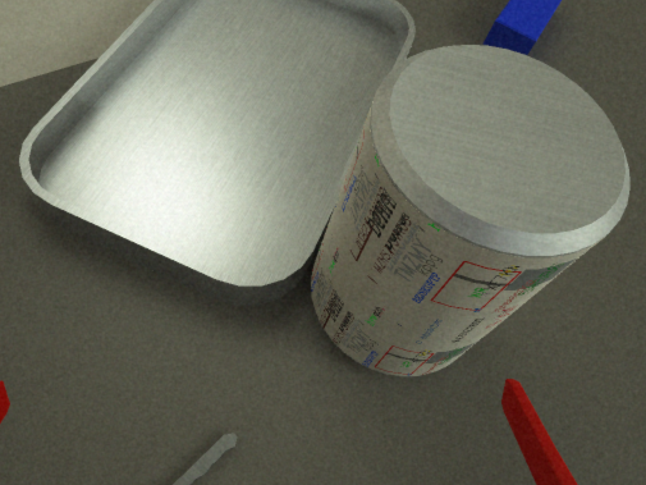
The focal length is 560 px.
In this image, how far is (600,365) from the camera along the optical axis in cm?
24.9

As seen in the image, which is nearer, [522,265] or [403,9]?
[522,265]

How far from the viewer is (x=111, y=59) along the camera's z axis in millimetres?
265

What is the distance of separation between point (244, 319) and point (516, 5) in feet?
0.832

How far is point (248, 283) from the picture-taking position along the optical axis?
0.216m

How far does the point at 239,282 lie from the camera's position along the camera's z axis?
8.50 inches

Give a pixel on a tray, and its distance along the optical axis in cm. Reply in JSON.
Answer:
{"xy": [221, 122], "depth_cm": 27.5}

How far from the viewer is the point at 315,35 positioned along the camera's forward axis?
1.046 ft

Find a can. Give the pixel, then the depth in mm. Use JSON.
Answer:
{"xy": [462, 205], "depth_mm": 137}

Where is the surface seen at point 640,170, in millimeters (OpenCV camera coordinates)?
(173, -39, 314)

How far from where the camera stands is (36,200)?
22.5 centimetres

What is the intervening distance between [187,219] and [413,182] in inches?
5.23

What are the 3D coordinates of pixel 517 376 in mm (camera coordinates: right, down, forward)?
(81, 56, 239)

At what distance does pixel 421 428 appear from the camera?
22.0 cm

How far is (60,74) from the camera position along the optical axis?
0.904 ft

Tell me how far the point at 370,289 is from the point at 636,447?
0.141 metres

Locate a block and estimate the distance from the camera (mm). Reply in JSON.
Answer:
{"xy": [527, 13], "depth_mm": 337}

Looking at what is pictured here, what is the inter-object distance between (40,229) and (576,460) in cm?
23.8
